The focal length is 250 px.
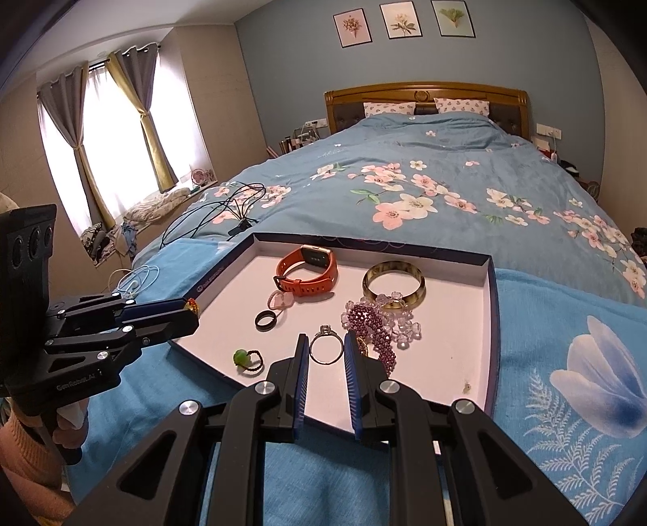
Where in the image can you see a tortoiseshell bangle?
(394, 283)

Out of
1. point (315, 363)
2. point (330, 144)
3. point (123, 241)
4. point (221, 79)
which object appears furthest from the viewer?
point (221, 79)

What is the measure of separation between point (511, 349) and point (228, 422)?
20.2cm

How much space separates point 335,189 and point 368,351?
0.477 metres

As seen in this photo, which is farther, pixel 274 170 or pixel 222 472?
pixel 274 170

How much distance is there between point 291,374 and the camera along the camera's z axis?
0.090 meters

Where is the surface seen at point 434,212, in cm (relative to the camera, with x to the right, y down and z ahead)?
(22.6, -14.0, 46.2)

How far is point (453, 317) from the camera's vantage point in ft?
0.637

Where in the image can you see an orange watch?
(307,272)

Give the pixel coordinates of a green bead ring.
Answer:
(246, 359)

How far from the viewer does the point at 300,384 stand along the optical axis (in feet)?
0.281

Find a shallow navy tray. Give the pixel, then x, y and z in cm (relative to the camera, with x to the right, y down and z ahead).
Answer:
[491,319], at (13.1, 3.1, 16.2)

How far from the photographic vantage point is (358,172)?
0.660 metres

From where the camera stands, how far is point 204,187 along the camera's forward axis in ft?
6.958

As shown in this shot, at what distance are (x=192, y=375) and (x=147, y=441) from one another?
0.175 metres

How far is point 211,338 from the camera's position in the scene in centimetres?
23.3

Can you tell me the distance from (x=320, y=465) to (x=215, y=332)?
0.557ft

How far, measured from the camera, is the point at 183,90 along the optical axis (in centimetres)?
157.8

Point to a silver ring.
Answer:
(325, 348)

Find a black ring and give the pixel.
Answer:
(265,321)

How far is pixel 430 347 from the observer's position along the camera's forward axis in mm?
179

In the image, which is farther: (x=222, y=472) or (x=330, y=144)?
(x=330, y=144)

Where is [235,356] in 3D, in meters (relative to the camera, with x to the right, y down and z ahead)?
(-0.076, 0.065, 0.195)
